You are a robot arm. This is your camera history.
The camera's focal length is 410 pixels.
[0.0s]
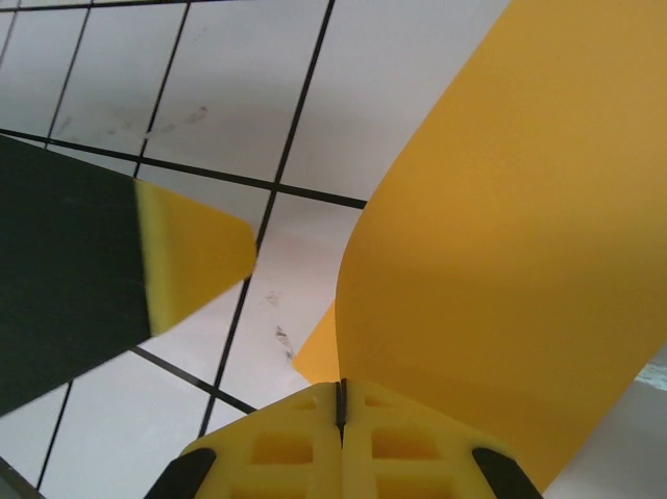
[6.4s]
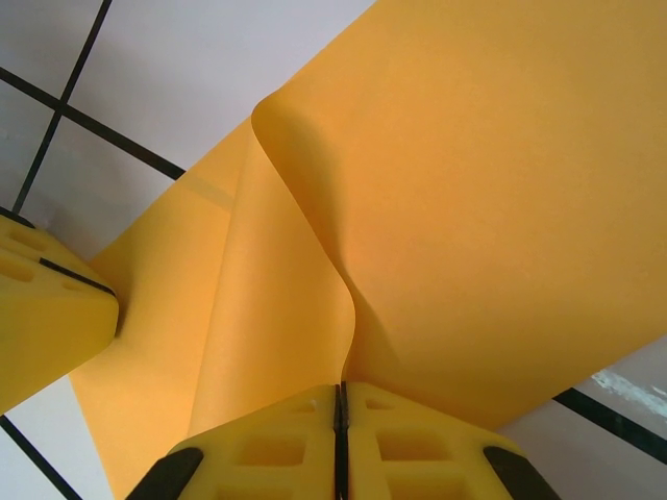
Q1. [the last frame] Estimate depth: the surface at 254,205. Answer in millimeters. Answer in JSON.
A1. {"value_mm": 103}

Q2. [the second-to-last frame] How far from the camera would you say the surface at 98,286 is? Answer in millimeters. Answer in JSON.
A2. {"value_mm": 88}

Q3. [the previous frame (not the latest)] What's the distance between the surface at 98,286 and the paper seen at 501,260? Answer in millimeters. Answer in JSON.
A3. {"value_mm": 125}

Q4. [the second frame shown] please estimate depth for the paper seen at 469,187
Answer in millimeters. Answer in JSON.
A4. {"value_mm": 90}

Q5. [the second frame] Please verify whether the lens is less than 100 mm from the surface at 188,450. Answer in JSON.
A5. {"value": true}

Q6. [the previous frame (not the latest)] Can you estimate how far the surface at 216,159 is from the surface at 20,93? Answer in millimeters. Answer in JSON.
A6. {"value_mm": 214}

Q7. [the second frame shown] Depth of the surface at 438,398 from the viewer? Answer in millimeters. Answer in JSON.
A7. {"value_mm": 89}

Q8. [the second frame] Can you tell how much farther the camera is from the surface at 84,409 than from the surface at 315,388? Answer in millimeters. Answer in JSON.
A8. {"value_mm": 37}

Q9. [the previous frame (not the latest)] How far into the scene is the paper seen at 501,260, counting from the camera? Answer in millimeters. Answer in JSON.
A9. {"value_mm": 146}

